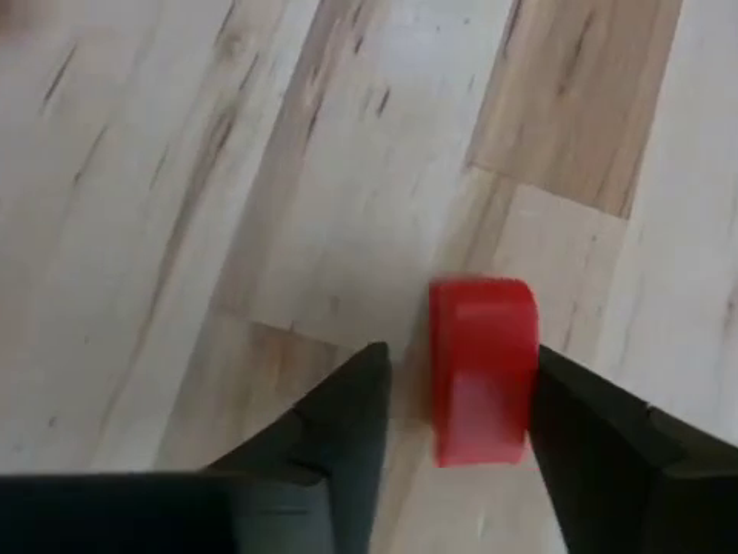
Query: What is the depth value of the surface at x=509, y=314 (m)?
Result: 0.090 m.
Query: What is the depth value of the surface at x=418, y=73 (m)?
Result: 0.113 m.
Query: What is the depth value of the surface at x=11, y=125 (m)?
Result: 0.106 m.
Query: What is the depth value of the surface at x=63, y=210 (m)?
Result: 0.106 m.
